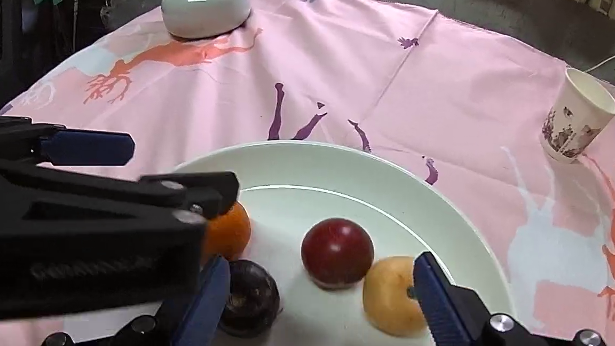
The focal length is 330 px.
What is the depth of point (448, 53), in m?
0.41
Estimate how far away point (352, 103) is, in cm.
32.6
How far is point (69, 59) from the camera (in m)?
0.37
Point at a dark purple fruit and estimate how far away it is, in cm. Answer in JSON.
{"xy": [251, 298], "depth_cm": 15.9}
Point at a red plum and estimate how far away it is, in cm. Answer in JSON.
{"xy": [337, 253], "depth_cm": 16.6}
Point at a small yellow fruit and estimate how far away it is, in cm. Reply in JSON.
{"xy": [392, 296], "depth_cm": 15.9}
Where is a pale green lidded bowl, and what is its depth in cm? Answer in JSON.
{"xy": [206, 5], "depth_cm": 38.5}
